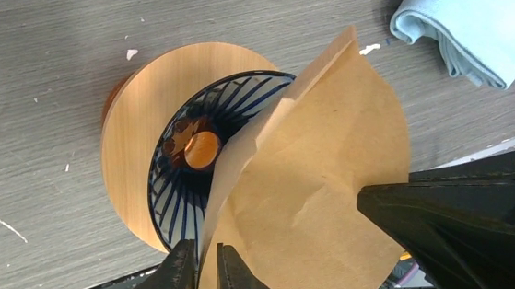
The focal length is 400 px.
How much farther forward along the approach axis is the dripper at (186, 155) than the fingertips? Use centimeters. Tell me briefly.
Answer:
Approx. 9.1 cm.
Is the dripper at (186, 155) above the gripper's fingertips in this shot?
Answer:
Yes.
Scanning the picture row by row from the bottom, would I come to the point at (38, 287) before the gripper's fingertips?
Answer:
Yes.
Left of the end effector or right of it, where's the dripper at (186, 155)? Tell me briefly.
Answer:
Left for the dripper at (186, 155).
